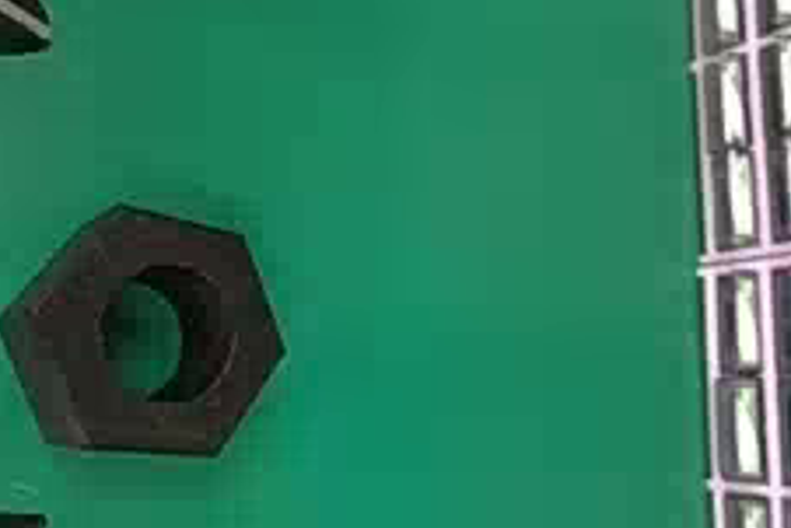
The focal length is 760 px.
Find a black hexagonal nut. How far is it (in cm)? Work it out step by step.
Pixel: (57, 358)
Edges: (1, 322), (277, 338)
Span in the image = sqrt((277 - 1)^2 + (338 - 322)^2) = 276 px
Actual span: about 9.9 cm
Distance from the camera = focal length * actual span / span in the image = 760 * 9.9 / 276 = 27.3 cm
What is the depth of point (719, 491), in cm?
55.3
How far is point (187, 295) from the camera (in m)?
0.308
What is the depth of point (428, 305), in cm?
41.3
